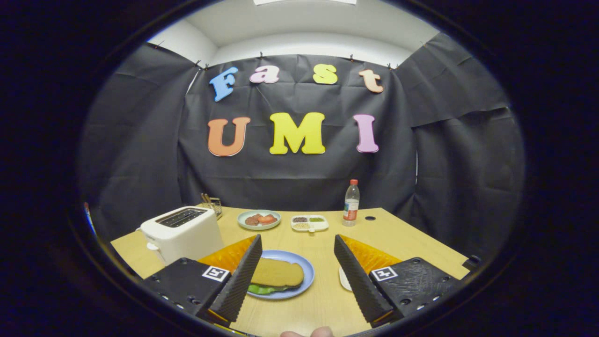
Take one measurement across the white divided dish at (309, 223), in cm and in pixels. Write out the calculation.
Actual size ≈ 16.8 cm
Edge pixels: (290, 223), (328, 223)
Size in pixels = 328 - 290 = 38 px
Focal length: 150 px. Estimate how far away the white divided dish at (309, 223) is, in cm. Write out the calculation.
Depth = focal length · actual size / size in pixels = 150 · 16.8 / 38 = 66.3 cm
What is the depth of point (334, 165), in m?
0.962
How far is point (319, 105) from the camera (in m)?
0.948
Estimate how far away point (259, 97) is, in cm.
93.1
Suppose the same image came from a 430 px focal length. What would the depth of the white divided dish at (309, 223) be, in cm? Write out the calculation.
Depth = focal length · actual size / size in pixels = 430 · 16.8 / 38 = 190.1 cm
